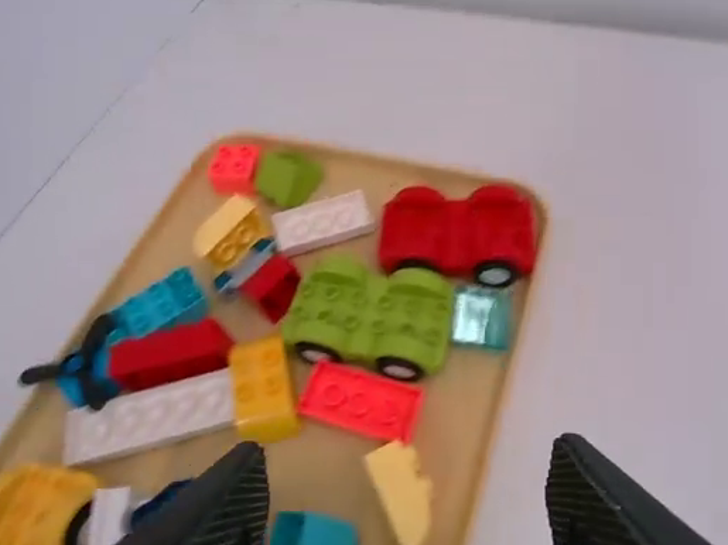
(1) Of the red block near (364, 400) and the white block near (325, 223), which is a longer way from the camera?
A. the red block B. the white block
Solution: B
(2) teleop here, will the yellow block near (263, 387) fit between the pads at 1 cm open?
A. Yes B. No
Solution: B
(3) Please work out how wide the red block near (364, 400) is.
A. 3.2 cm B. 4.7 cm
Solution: A
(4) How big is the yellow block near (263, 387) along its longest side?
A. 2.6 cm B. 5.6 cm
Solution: B
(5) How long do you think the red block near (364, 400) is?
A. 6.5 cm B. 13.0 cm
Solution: A
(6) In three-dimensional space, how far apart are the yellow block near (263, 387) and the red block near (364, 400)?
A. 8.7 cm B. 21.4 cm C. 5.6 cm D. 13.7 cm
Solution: C
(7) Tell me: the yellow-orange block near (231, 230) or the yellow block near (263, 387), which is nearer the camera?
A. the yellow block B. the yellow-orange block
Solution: A
